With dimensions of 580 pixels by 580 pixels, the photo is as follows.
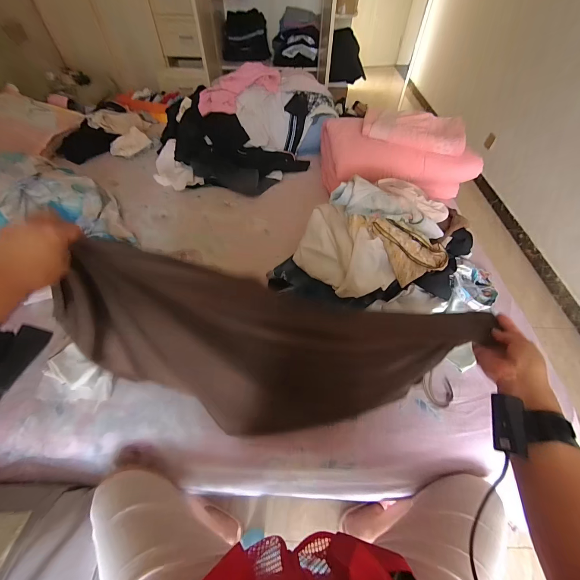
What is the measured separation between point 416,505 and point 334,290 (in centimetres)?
51.7

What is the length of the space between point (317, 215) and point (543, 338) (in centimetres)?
142.3

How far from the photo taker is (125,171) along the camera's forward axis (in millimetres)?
1296

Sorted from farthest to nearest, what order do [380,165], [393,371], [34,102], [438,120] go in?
1. [34,102]
2. [438,120]
3. [380,165]
4. [393,371]

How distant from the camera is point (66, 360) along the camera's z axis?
0.65 meters

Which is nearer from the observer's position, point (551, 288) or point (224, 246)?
point (224, 246)

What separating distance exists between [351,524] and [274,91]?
175.3cm

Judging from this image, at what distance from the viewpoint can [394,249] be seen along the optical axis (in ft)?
2.17

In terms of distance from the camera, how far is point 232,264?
94.5 cm

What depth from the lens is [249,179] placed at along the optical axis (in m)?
1.16

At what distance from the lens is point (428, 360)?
578 millimetres

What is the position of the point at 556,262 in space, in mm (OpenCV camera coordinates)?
(1584, -165, 1601)

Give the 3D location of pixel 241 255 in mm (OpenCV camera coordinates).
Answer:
(-172, -124, 964)

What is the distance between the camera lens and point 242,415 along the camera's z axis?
632mm

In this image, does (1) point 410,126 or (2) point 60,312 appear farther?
(1) point 410,126

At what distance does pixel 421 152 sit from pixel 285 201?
53.0 cm

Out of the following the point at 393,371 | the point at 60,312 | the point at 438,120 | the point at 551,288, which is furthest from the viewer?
the point at 551,288

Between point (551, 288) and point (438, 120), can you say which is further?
point (551, 288)

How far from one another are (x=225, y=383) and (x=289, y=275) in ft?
1.23

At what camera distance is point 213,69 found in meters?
2.11

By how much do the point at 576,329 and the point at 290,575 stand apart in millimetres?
1788

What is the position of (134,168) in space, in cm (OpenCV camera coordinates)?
(-75.8, -59.3, 131.7)

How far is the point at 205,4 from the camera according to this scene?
1926 millimetres
